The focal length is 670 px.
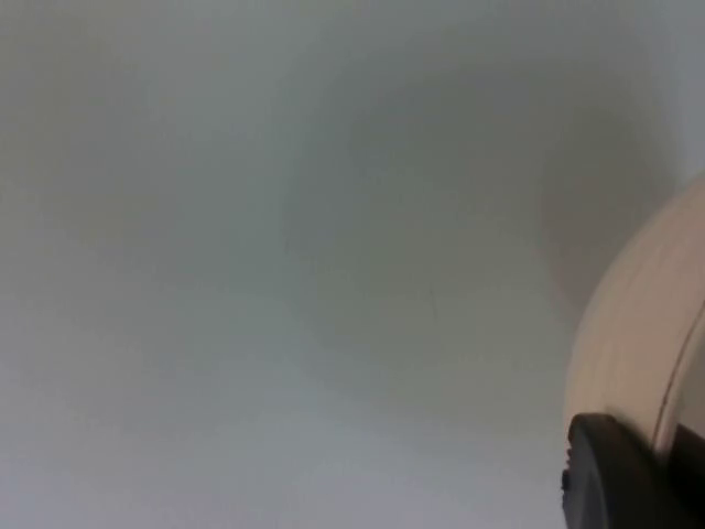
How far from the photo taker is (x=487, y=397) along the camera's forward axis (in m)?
0.243

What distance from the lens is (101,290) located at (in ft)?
0.708

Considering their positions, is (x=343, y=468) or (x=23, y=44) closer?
(x=23, y=44)

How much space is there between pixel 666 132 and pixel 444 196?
0.292 feet

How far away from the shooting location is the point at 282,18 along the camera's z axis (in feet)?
0.732

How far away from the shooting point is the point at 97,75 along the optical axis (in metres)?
0.213

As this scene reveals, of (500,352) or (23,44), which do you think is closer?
(23,44)

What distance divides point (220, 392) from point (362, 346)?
0.050m

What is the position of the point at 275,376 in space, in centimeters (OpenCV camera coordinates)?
(-2.7, 3.4, 22.8)

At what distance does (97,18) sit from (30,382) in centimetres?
11.5

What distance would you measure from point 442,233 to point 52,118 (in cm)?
13.1

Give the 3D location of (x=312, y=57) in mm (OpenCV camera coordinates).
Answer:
(-15, -73, 226)

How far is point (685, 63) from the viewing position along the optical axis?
0.828 ft

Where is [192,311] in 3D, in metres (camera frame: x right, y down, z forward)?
(-0.054, 0.011, 0.222)

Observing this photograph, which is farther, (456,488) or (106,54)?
(456,488)

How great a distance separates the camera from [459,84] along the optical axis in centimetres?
23.6

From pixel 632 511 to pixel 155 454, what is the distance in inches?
6.75

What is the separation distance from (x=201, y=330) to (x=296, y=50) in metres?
0.098

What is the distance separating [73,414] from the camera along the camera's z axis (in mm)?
216

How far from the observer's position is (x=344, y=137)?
0.751 feet

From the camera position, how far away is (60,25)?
0.210 metres
